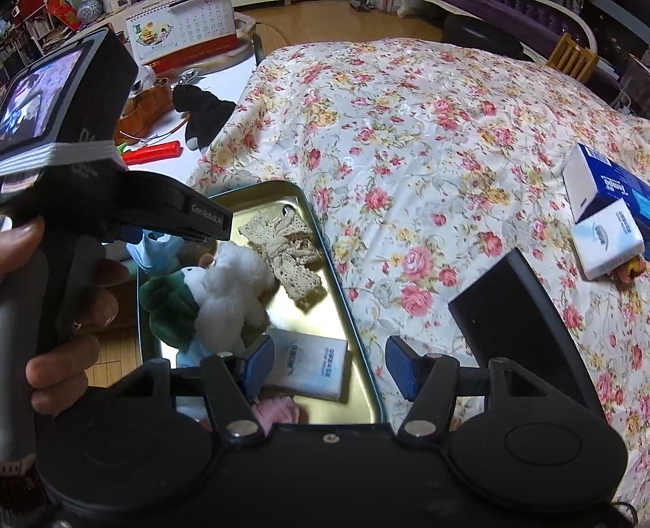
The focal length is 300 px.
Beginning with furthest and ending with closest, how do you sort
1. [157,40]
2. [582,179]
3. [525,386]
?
[157,40], [582,179], [525,386]

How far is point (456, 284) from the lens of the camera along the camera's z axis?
226 millimetres

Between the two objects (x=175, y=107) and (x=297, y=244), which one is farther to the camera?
(x=175, y=107)

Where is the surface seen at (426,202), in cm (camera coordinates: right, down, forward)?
(8.5, -6.0, 26.3)

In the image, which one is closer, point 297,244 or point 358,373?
point 358,373

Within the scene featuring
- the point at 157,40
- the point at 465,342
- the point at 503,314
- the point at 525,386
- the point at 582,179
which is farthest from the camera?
the point at 157,40

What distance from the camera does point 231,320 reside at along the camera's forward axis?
0.239 metres

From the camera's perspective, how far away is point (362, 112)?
33.0 centimetres

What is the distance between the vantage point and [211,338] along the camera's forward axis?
223 millimetres

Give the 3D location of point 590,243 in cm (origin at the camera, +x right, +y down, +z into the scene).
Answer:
(23.9, -2.3, 20.5)

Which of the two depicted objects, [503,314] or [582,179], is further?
[582,179]

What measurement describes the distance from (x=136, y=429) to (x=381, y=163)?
293mm

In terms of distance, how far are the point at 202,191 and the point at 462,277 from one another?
11.03 inches

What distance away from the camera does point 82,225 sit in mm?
100

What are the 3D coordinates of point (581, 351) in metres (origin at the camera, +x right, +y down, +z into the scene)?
(0.210, 0.070, 0.186)

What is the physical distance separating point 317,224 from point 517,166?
0.234 meters

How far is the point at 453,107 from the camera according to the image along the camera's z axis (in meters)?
0.313

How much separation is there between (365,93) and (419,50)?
0.176 m

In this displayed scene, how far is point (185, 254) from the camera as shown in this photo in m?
0.288

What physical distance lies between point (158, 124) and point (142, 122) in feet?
0.120

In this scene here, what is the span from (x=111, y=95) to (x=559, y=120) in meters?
0.545

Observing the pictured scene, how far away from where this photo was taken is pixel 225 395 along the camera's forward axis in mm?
68

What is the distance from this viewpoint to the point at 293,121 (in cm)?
36.0
